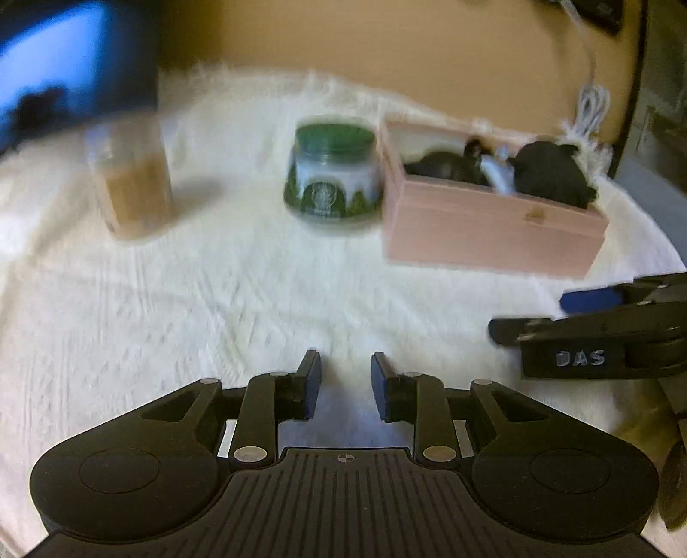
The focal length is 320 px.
Estimate the camera's range to the pink box seen at (493, 228).
1. 33.4cm
2. 53.2cm
3. 21.0cm
3. 21.0cm
the green-lidded jar seen at (332, 171) further from lens than the surface at (337, 395)
1. No
2. Yes
2. Yes
For my depth test, please say which of the surface at (89, 389) and the surface at (547, 207) is the farther object.
1. the surface at (547, 207)
2. the surface at (89, 389)
1. the surface at (547, 207)
Estimate the camera's range to the black plush toy seen at (548, 171).
1. 23.1cm
2. 94.5cm
3. 46.7cm
4. 191.1cm
1. 23.1cm
Which of these is closer to the viewer: the surface at (429, 53) or the surface at (477, 228)?
1. the surface at (429, 53)
2. the surface at (477, 228)
2. the surface at (477, 228)
